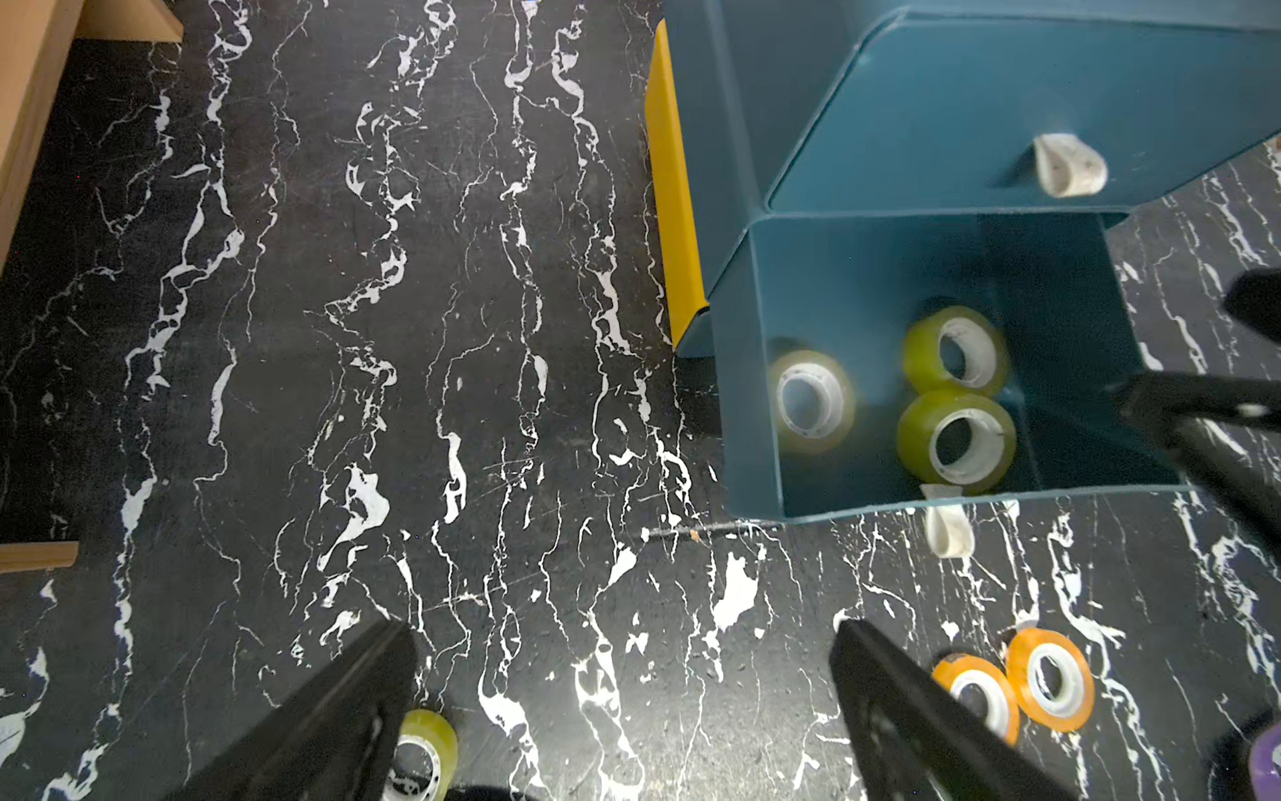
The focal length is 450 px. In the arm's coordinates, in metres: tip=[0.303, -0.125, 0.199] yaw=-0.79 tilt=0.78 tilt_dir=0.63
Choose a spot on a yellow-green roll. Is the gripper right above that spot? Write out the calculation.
Yellow-green roll: at (441, 742)
Going straight down, the gripper lands at: (583, 575)
Gap right in the image ~ -0.072 m
Gap up in the image ~ -0.076 m
Image right, in the arm's axes = (cos(yaw), sin(yaw)) = (cos(-0.79), sin(-0.79)) = (0.704, -0.710)
Image up, in the arm's axes = (-sin(yaw), cos(yaw)) = (0.710, 0.704)
Move = gap right * image right + gap up * image up = -0.072 * (0.704, -0.710) + (-0.076) * (0.710, 0.704) = (-0.105, -0.002) m
Target = tip + move = (0.303, -0.125) + (-0.105, -0.002) = (0.198, -0.127) m
Length of the move = sqrt((-0.105)**2 + (-0.002)**2) = 0.105 m
Lined up (within 0.02 m)? 0.105 >= 0.02, so no
